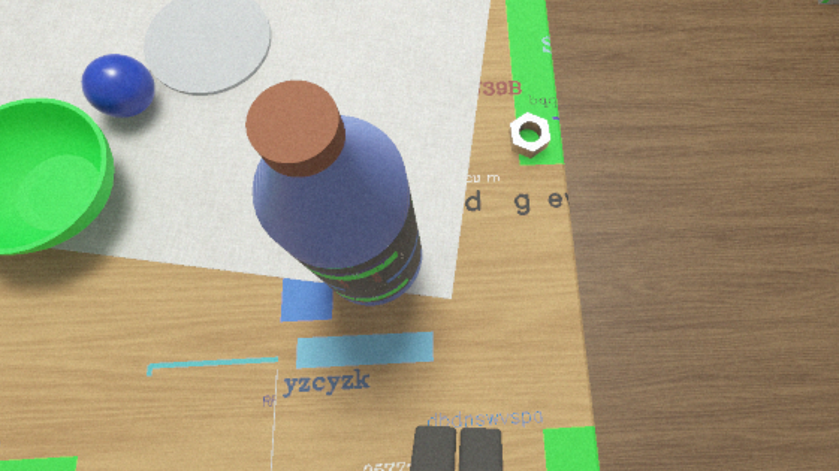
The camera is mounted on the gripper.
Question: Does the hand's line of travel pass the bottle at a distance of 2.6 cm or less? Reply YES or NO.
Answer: NO

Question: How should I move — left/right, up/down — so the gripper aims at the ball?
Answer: Roughly 22.8 cm to the left and 3.6 cm up.

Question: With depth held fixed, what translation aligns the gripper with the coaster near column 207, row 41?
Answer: That's 19.6 cm to the left and 5.6 cm up.

